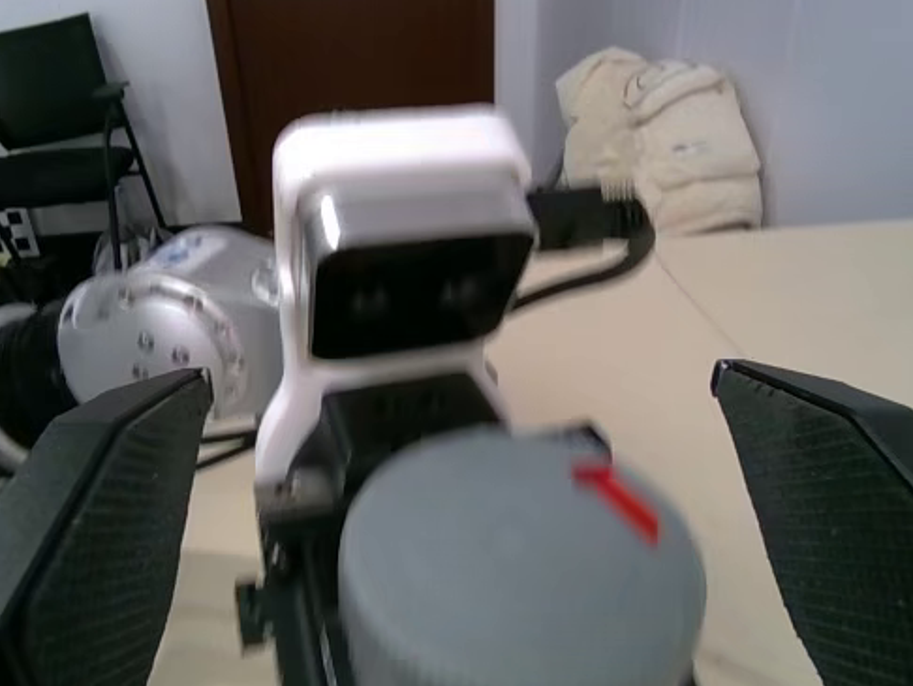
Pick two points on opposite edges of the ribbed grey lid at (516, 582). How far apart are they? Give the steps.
Real span: about 4.6 cm
Edge pixels: (341, 559), (704, 607)
Apparent span = sqrt((704 - 341)^2 + (607 - 559)^2) = 366 px
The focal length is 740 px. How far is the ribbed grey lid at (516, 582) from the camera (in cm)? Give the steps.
Depth = focal length * real span / apparent span = 740 * 4.6 / 366 = 9.3 cm
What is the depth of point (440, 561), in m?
0.090
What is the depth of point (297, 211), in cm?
13.0
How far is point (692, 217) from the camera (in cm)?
102.9
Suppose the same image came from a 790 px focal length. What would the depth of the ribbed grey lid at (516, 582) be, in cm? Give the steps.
Depth = focal length * real span / apparent span = 790 * 4.6 / 366 = 9.9 cm
